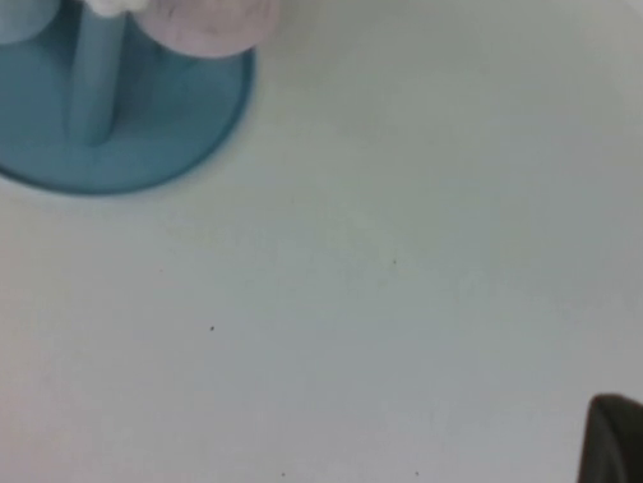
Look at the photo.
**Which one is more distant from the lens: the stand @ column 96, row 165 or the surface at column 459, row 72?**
Probably the surface at column 459, row 72.

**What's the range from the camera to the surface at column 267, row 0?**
Roughly 36.8 centimetres from the viewpoint.

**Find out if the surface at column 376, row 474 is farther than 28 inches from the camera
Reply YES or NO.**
NO

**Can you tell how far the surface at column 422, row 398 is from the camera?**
It's roughly 44.4 centimetres from the lens.

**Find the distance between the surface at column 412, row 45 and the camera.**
Roughly 50.7 centimetres.

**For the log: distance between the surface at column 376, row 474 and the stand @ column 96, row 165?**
Straight line: 22.4 centimetres.

